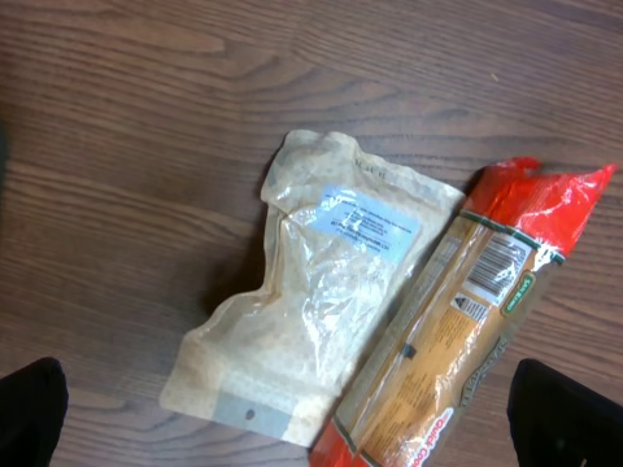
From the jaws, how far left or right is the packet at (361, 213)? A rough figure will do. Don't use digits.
right five centimetres
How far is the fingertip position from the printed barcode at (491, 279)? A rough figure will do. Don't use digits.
twenty-two centimetres
